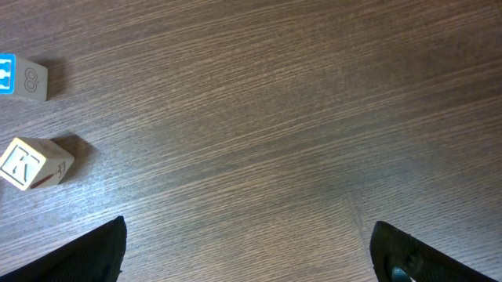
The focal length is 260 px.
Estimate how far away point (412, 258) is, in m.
0.072
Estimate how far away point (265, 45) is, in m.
0.220
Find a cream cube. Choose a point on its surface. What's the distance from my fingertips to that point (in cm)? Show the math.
Where the fingertips would meet: pixel (248, 233), depth ~ 9.5 cm
Cream cube: pixel (35, 161), depth ~ 18.5 cm
Forward = object depth - fingertip depth = 18.5 - 9.5 = 9.0 cm
Right of the fingertips ~ -15.6 cm
Down from the fingertips ~ -1.9 cm
Straight-line distance = sqrt(forward**2 + right**2 + down**2) = sqrt(9.0**2 + (-15.6)**2 + (-1.9)**2) = 18.1 cm
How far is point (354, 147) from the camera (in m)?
0.212
